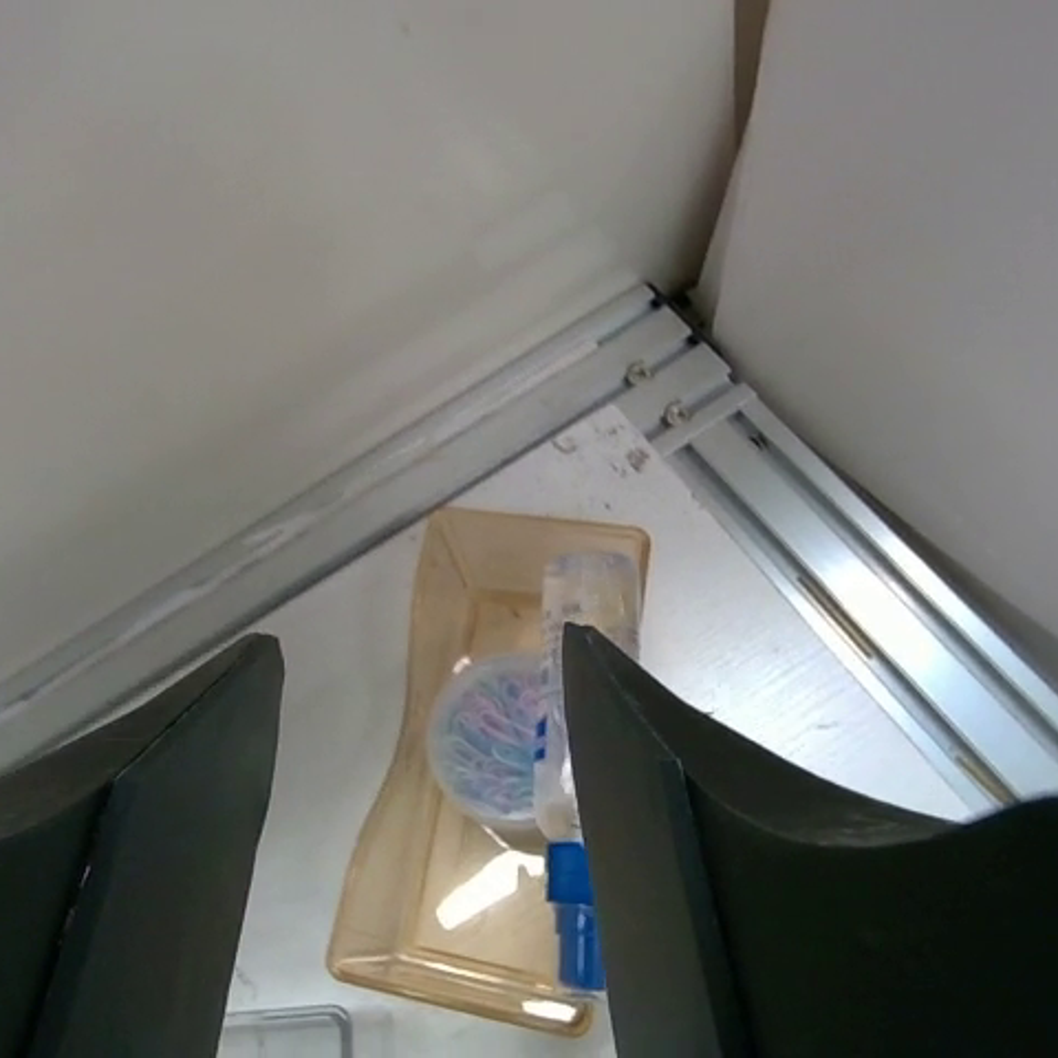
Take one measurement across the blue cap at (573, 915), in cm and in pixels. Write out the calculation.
True span ≈ 3.8 cm
Endpoints: (563, 843), (583, 987)
Apparent span = sqrt((583 - 563)^2 + (987 - 843)^2) = 145 px
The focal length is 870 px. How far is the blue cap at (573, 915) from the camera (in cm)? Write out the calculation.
Depth = focal length * true span / apparent span = 870 * 3.8 / 145 = 22.8 cm
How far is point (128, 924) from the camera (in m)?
0.079
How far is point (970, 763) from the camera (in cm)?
33.0
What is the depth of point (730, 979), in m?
0.061
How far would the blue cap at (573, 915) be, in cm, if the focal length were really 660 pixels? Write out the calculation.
Depth = focal length * true span / apparent span = 660 * 3.8 / 145 = 17.3 cm
